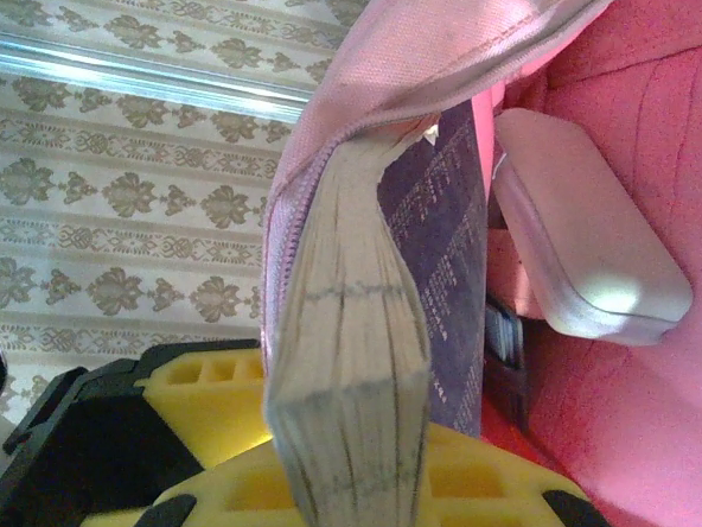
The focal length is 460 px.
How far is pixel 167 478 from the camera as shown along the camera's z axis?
148 mm

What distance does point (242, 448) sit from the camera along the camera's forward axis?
5.72 inches

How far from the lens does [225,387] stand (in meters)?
0.135

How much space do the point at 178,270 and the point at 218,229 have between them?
0.274 ft

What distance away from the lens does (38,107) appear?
26.10 inches

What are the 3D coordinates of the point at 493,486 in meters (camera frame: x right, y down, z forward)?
(0.020, 0.031, 0.064)

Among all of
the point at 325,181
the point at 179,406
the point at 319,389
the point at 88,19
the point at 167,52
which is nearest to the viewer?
the point at 319,389

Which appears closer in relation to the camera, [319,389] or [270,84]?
[319,389]

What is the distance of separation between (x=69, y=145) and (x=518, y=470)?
0.763m

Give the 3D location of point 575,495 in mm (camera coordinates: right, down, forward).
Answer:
(30, 31, 61)

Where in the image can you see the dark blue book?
[442, 275]

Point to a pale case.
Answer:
[582, 251]

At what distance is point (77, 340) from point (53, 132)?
29.7 centimetres

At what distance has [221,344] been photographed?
15.5 centimetres

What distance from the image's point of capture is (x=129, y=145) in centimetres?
68.9

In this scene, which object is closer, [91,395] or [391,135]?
[391,135]

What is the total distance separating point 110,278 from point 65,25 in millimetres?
340

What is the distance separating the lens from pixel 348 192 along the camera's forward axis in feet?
0.249

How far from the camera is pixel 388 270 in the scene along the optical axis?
0.066 metres
